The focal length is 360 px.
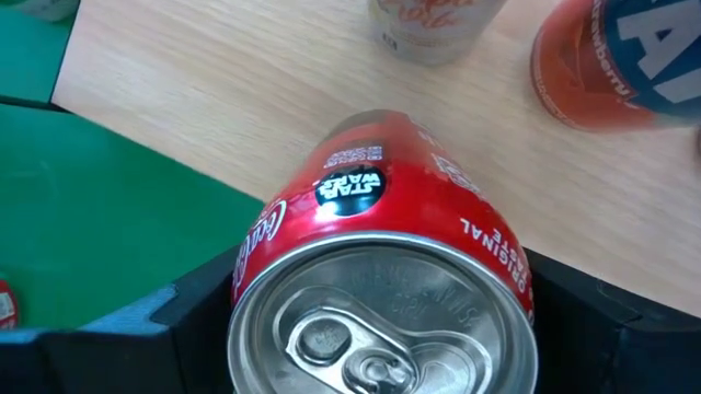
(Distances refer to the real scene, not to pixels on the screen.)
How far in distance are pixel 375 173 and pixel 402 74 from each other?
0.121 m

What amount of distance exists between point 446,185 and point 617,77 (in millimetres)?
80

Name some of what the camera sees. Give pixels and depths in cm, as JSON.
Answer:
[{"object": "red Coca-Cola can", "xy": [382, 208], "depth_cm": 6.5}]

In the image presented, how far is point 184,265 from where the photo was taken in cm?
25.2

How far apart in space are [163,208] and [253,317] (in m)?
0.211

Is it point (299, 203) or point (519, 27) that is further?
point (519, 27)

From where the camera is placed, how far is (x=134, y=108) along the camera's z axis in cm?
19.5

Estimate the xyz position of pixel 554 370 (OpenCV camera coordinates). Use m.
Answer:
(0.048, 0.040, 0.081)

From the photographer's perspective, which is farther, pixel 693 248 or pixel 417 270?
pixel 693 248

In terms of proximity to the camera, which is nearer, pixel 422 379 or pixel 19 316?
pixel 422 379

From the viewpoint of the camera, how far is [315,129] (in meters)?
0.185

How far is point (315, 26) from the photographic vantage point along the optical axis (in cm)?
17.9

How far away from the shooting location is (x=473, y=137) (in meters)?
0.177

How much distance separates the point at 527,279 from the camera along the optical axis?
2.88 inches

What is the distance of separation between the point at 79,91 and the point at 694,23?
0.844 feet

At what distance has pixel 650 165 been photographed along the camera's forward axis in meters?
0.169

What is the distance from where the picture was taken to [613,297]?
0.227 feet

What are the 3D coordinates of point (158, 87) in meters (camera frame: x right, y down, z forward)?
(-0.103, -0.060, 0.192)
